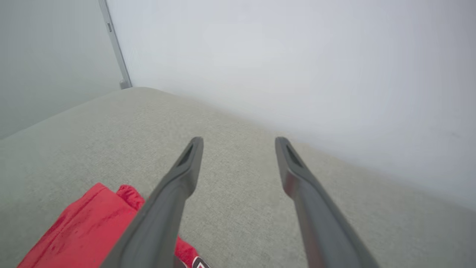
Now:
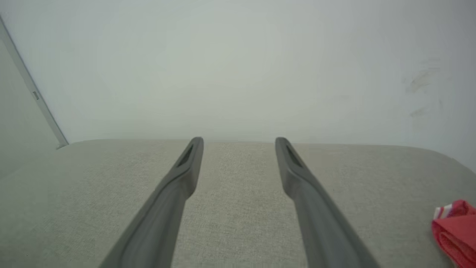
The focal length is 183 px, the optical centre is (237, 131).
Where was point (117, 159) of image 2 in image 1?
[174, 125]
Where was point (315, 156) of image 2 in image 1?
[397, 204]
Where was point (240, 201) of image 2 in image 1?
[300, 236]
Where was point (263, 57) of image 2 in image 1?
[370, 51]
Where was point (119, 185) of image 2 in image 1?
[174, 159]
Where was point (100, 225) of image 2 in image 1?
hidden
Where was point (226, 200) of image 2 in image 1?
[283, 228]
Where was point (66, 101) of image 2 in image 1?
[136, 40]
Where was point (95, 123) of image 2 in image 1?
[158, 69]
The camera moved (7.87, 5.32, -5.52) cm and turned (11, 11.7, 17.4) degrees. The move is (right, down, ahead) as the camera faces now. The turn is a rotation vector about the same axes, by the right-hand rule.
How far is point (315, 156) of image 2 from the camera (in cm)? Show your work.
In image 1: (397, 204)
Lens distortion: too large to triangulate
Depth by eye ≈ 38.7 cm
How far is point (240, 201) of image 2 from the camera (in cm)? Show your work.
In image 1: (300, 236)
Lens distortion: small
Without the rotation = (300, 236) rotated by (-11, -11.7, -17.4) degrees = (301, 258)
Shift in x = 301 − 240 = 61 px
Pixels from centre = 301 − 237 = 64 px
Depth = (focal length × move right − pixels from centre × move ahead) ÷ shift = (183 × 7.87 − 64 × (-5.52)) ÷ 61 = (1440.21 − (-353.28)) ÷ 61 = 1793.49 ÷ 61 = 29.4 cm
